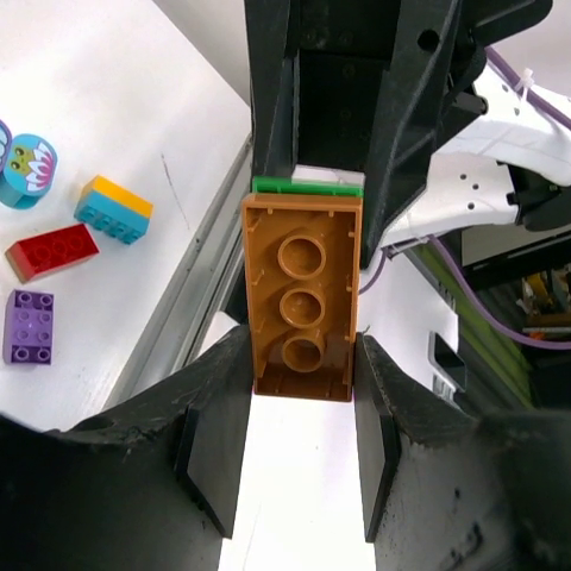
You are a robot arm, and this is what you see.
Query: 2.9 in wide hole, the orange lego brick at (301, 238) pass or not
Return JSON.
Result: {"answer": true}
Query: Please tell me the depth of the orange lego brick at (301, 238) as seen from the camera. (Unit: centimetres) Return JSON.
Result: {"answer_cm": 12.6}
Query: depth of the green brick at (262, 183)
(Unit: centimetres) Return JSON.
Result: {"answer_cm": 13.5}
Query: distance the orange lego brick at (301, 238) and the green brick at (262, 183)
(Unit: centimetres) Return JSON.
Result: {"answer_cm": 2.2}
